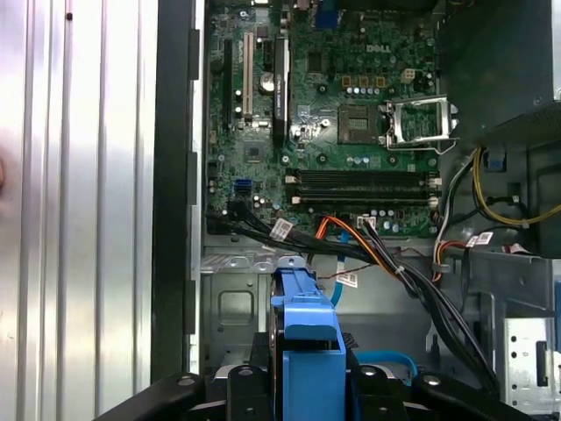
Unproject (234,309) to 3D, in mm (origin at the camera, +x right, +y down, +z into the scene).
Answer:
(-47, 99, 369)

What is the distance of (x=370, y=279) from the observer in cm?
38.1

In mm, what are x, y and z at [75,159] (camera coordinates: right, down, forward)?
(-220, -61, 373)

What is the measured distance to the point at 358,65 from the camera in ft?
1.22

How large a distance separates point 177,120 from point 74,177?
0.23m

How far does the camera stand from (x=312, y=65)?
36.9cm

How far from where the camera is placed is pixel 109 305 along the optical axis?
367 mm

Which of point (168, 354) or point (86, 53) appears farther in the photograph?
point (86, 53)

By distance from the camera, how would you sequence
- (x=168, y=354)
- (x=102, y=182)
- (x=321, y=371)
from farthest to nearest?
(x=102, y=182) → (x=168, y=354) → (x=321, y=371)

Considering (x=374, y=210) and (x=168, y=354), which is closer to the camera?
(x=168, y=354)

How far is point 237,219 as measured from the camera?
318mm

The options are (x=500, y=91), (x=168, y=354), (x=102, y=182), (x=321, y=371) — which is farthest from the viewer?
(x=102, y=182)

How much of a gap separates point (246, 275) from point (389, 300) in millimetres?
159

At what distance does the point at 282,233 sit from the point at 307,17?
0.24 m

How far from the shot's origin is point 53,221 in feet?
1.21

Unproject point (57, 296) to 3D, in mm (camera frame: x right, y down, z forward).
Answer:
(-236, 85, 365)

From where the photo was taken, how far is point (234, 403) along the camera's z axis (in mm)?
95

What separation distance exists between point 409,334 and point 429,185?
16.3cm

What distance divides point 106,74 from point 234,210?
21.9cm

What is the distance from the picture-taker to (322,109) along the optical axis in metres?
0.37

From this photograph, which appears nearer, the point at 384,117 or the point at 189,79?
the point at 189,79

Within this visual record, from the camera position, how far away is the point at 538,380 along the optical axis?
0.716 feet

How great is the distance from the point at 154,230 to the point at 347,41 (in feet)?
0.98
